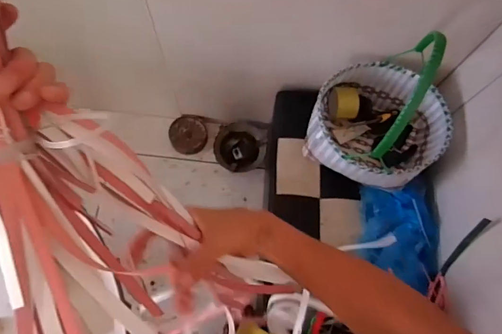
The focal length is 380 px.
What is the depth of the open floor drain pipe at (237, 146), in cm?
142.3
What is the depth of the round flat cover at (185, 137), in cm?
144.3
